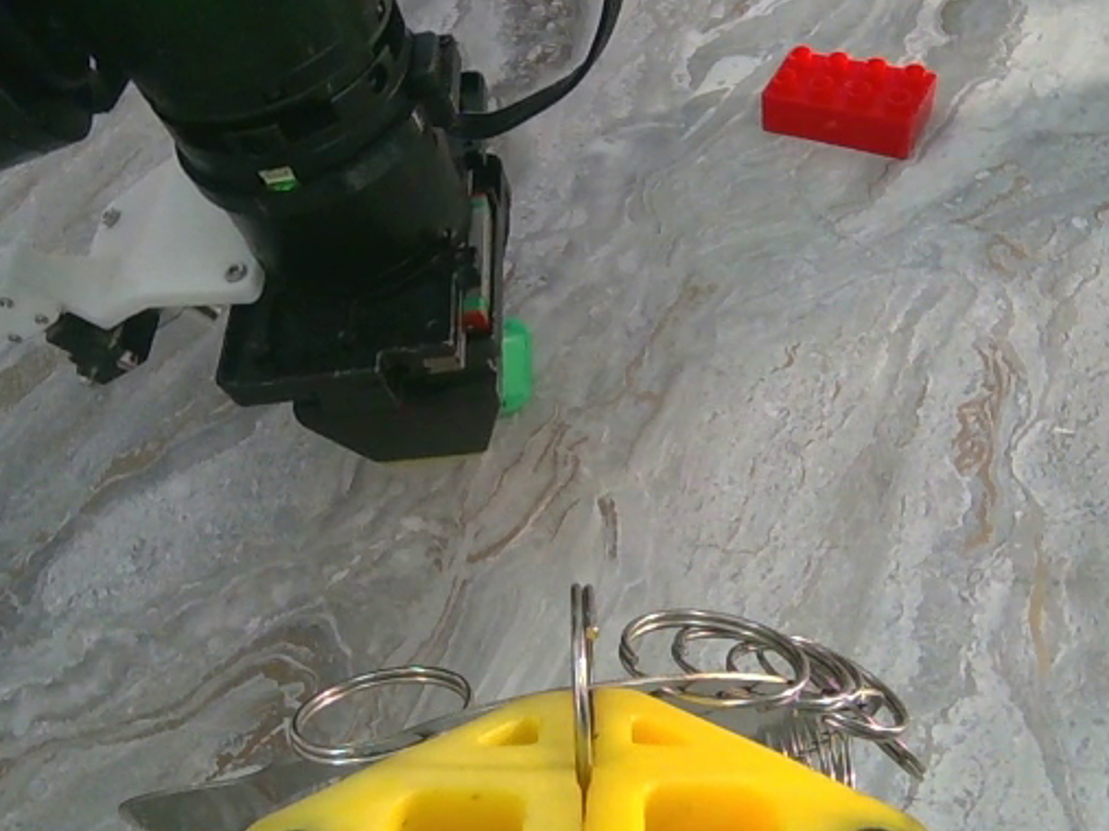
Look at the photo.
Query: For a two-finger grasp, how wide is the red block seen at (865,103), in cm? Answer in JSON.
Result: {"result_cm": 3.6}
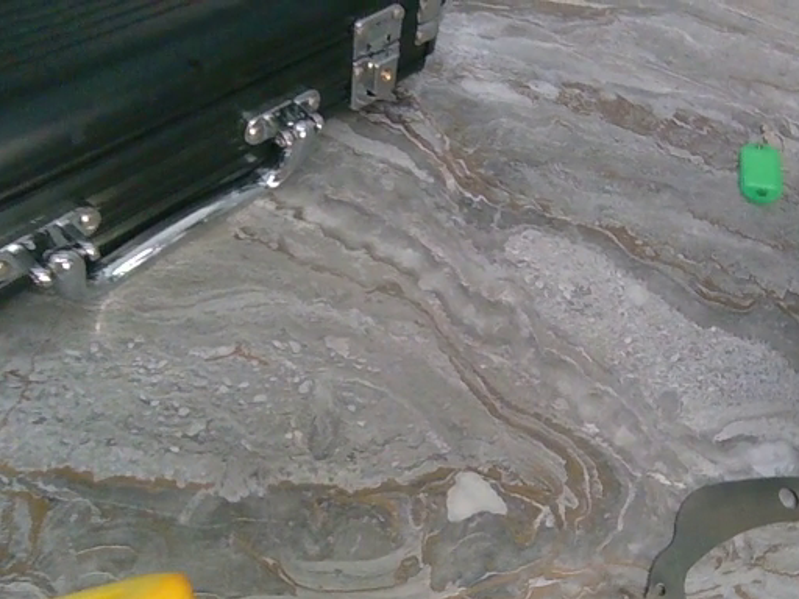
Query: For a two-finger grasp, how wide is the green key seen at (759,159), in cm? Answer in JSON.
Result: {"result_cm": 2.4}
